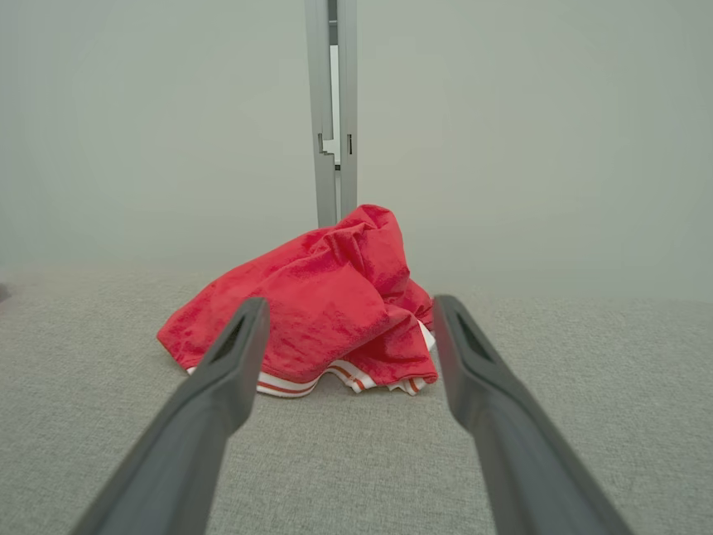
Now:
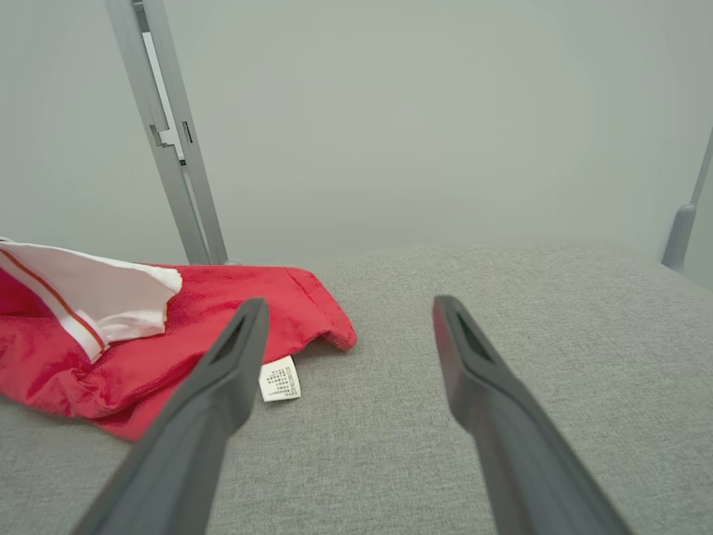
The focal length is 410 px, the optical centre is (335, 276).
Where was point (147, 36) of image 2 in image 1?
[334, 48]
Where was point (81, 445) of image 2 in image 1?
[267, 411]
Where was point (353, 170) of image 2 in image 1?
[500, 202]
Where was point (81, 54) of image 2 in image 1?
[273, 61]
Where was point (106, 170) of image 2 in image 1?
[269, 166]
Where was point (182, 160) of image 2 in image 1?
[338, 167]
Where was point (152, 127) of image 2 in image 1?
[319, 135]
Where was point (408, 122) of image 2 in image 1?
[571, 163]
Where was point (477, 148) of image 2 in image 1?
[642, 201]
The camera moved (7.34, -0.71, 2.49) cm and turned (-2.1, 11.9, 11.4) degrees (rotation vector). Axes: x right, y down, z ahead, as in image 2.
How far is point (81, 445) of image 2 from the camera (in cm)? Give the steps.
In image 1: (267, 411)
Lens distortion: small
With the camera's turn undone = (267, 411) rotated by (2.1, -11.9, -11.4) degrees = (206, 421)
Disparity in x = 206 - 81 = 125 px
Pixels from centre = 206 - 335 = -129 px
Depth = (focal length · move right - pixels from centre · move ahead) / disparity = (410 · 7.34 - (-129) · 2.49) / 125 = (3009.4 - (-321.21)) / 125 = 3330.61 / 125 = 26.6 cm
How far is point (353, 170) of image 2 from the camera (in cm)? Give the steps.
In image 1: (500, 202)
Lens distortion: small
With the camera's turn undone = (500, 202) rotated by (2.1, -11.9, -11.4) degrees = (391, 169)
Disparity in x = 391 - 353 = 38 px
Pixels from centre = 391 - 335 = 56 px
Depth = (focal length · move right - pixels from centre · move ahead) / disparity = (410 · 7.34 - 56 · 2.49) / 38 = (3009.4 - 139.44) / 38 = 2869.96 / 38 = 75.5 cm
